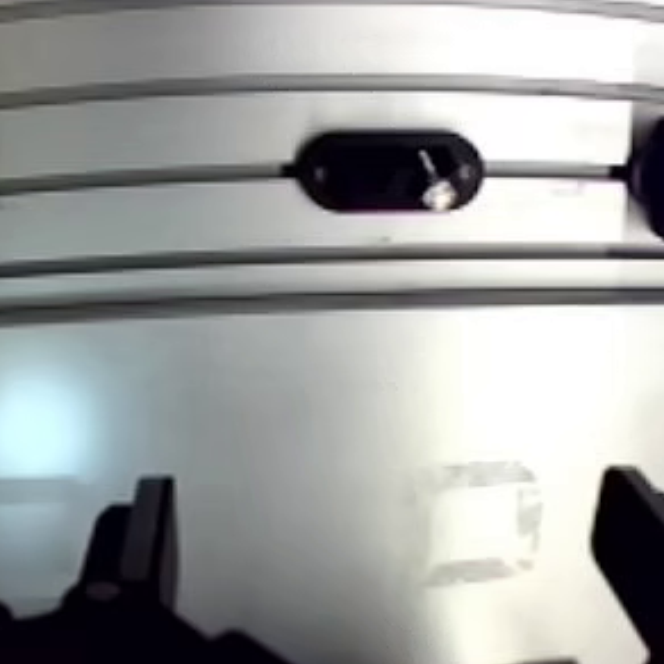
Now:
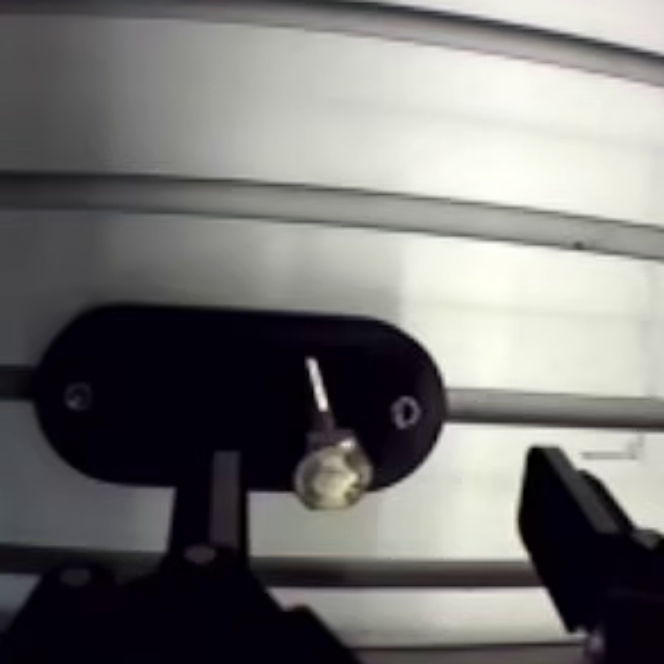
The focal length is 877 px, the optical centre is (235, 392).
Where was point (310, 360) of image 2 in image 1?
[422, 151]
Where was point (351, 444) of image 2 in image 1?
[446, 184]
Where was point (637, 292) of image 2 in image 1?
[576, 113]
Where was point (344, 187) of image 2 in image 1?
[431, 73]
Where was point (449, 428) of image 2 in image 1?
[486, 179]
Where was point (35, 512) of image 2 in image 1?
[297, 231]
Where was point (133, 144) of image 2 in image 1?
[335, 59]
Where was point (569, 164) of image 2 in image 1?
[536, 55]
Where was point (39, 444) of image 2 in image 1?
[302, 197]
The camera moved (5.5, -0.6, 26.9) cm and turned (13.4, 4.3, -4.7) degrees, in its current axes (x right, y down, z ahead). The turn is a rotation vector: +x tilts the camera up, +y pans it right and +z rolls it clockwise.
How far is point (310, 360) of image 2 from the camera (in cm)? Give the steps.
In image 1: (422, 151)
Lens distortion: too large to triangulate
Estimated depth ≈ 21.7 cm
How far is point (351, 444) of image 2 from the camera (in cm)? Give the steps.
In image 1: (446, 184)
Lens distortion: too large to triangulate
Estimated depth ≈ 18.0 cm
